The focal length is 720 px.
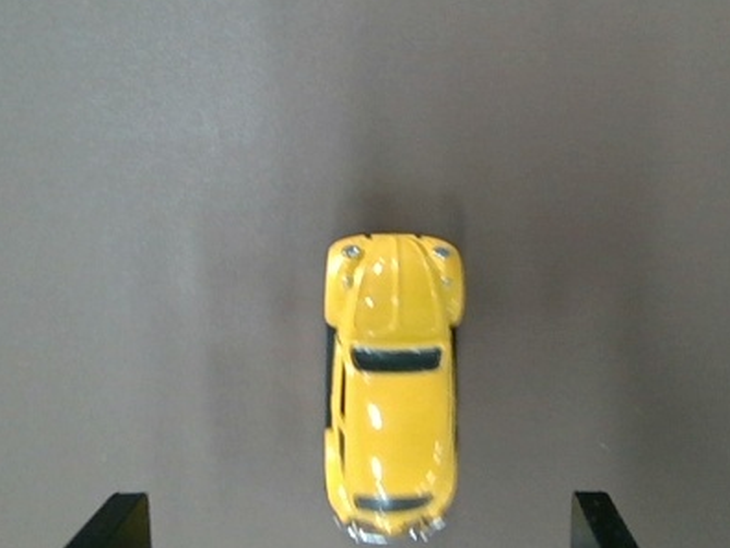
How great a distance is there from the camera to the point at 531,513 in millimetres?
272

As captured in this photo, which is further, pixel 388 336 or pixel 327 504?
pixel 327 504

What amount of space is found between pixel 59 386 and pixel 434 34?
0.584ft

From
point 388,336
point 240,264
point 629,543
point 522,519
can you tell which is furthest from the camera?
point 522,519

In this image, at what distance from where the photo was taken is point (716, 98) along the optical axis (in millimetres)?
250

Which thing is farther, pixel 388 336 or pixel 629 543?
pixel 388 336

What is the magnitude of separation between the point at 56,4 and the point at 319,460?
18.0 cm

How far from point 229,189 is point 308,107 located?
0.039m

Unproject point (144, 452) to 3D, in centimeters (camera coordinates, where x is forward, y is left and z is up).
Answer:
(26.1, 7.8, -6.3)

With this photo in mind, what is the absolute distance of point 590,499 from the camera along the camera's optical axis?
0.143 meters

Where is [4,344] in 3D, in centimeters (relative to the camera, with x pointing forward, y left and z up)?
(25.2, 12.3, -2.4)

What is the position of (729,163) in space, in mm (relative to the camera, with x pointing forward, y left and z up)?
(254, -135, 41)

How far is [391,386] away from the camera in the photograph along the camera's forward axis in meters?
0.231

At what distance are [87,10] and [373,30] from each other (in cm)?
9.4

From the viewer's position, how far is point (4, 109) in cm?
24.0

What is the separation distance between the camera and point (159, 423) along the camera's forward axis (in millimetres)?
260

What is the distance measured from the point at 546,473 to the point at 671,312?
0.077 m

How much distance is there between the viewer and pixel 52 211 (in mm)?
246

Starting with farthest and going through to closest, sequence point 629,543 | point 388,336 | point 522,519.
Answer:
point 522,519
point 388,336
point 629,543

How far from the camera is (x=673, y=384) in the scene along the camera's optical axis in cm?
26.7

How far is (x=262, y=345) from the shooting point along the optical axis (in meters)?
0.257

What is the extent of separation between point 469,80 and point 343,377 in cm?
11.1

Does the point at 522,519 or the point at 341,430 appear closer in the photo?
the point at 341,430
